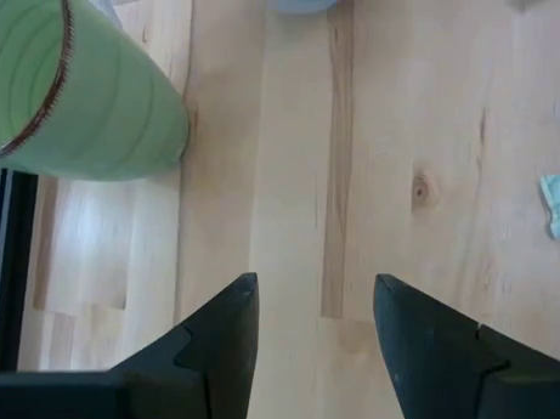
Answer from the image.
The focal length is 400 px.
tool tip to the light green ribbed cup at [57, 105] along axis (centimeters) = 6.2
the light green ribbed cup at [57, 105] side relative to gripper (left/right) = left
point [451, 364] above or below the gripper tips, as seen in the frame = below
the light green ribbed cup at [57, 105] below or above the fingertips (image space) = above
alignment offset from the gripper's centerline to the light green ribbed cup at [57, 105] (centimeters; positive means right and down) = (-9.8, -4.7)
